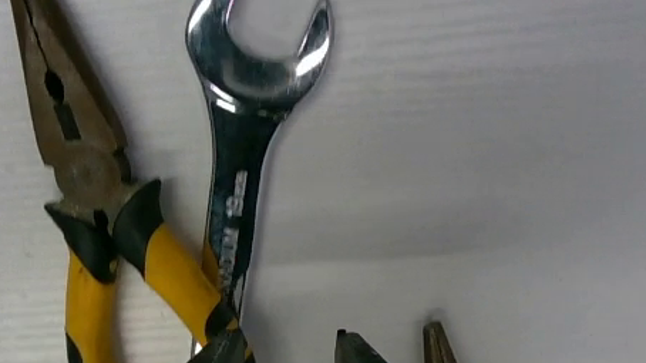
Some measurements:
Suppose the yellow pliers located at (107, 214) stays put and the polished chrome wrench located at (252, 90) gets nudged away from it. Seen from the camera, does the polished chrome wrench located at (252, 90) slide left or right? right
Which way in the image would the yellow pliers located at (107, 214) need to slide to cover the polished chrome wrench located at (252, 90), right or left? right
